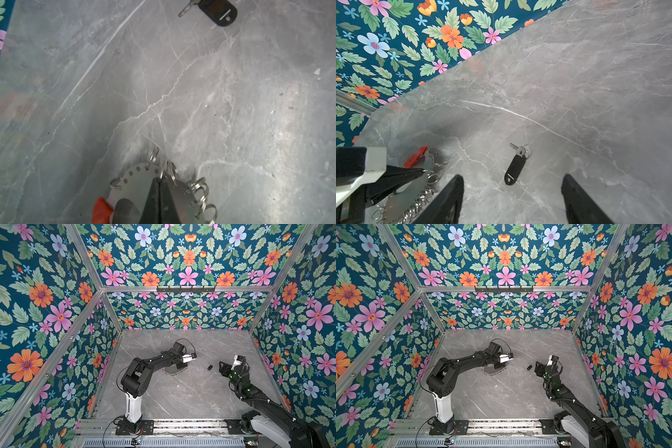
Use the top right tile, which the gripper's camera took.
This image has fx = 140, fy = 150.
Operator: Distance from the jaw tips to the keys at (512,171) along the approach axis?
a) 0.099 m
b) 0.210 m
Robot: a
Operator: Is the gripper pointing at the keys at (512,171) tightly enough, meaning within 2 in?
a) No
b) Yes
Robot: a
